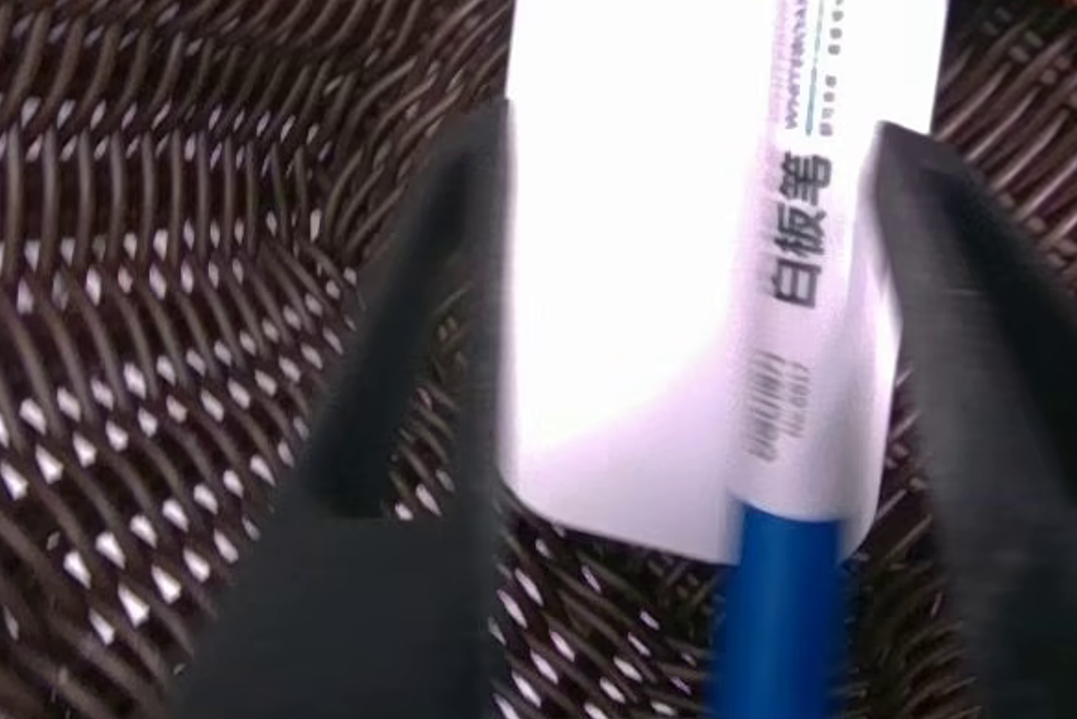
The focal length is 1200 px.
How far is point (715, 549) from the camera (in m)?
0.174
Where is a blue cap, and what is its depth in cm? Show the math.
Location: (784, 588)
Endpoints: (717, 636), (842, 651)
Span in pixels = √((842 - 717)² + (651 - 636)²) = 126 px
True span ≈ 1.8 cm
Depth = focal length × true span / span in pixels = 1200 × 1.8 / 126 = 17.1 cm
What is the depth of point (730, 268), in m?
0.163
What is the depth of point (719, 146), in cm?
16.2
